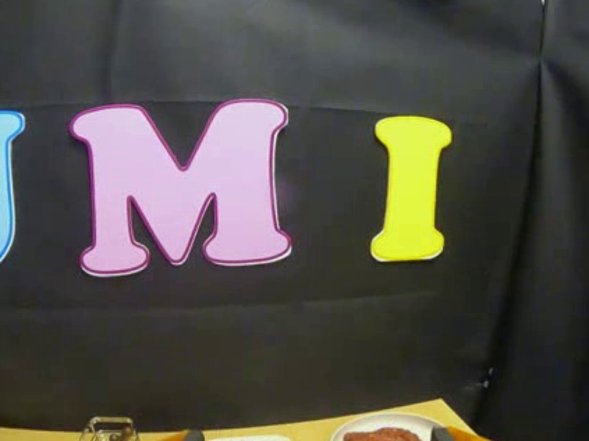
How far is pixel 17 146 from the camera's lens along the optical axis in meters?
0.669

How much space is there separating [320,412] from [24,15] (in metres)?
1.045

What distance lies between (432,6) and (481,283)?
0.674 m

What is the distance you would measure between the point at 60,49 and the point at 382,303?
79.9cm

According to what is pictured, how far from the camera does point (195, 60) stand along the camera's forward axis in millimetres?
719

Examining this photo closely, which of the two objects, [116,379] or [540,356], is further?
[540,356]

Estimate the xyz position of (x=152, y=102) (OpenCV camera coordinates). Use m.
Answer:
(-0.236, -0.227, 0.712)

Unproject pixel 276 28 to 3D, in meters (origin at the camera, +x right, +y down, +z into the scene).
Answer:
(-0.036, -0.390, 0.743)

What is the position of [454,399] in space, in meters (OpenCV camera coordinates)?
(0.365, 0.469, 0.926)

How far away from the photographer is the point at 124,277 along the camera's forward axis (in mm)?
737

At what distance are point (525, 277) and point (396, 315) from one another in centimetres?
31.5

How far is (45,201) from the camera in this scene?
2.274 feet

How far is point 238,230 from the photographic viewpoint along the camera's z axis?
0.767m

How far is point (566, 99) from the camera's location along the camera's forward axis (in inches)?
33.24

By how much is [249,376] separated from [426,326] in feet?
1.228

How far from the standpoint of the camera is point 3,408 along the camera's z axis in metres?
0.698

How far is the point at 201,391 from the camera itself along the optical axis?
0.786m

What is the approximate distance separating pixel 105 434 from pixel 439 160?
0.804m

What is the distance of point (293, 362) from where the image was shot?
82.0 centimetres

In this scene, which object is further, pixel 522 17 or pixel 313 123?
pixel 522 17
